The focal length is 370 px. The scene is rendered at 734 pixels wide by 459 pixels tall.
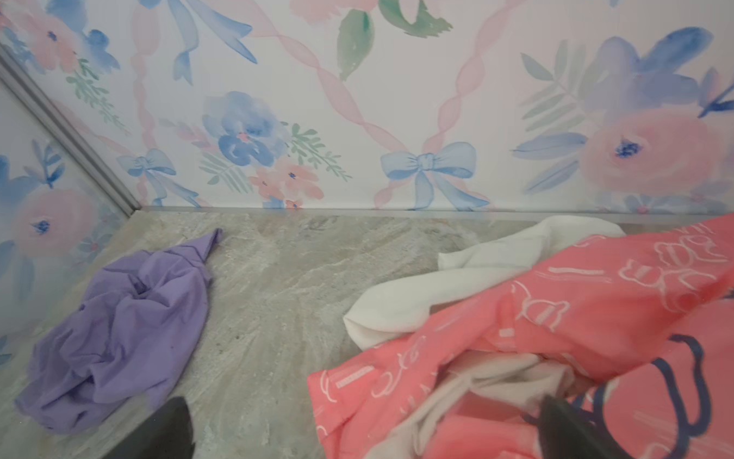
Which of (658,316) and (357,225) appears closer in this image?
(658,316)

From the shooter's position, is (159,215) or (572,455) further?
(159,215)

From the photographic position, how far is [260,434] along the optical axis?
1.410 ft

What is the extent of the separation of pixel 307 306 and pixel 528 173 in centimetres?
36.0

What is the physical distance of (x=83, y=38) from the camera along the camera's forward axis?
0.544 m

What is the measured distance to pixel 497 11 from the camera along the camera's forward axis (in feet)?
1.250

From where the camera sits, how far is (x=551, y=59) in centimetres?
40.1

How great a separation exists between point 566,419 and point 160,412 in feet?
0.301

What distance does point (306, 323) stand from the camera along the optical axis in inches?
20.06

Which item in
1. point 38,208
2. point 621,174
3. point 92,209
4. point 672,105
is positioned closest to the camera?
point 672,105

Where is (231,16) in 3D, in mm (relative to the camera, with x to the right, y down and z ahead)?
(-176, -261, 461)

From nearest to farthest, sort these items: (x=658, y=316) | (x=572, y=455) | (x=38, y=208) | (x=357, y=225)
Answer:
(x=572, y=455) < (x=658, y=316) < (x=357, y=225) < (x=38, y=208)

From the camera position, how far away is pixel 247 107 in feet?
1.842

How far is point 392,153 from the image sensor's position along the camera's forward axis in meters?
0.552

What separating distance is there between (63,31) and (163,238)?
352 millimetres

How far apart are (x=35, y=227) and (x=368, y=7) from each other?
0.720m

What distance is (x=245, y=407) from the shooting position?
454 millimetres

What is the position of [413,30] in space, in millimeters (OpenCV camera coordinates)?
(54, -220, 418)

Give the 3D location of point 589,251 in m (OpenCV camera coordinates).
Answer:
(0.188, 0.017, 0.310)

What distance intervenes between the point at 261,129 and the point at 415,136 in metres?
0.250

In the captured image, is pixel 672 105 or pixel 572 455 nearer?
pixel 572 455

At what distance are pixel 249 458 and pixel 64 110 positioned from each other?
675 mm

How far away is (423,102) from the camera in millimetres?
479
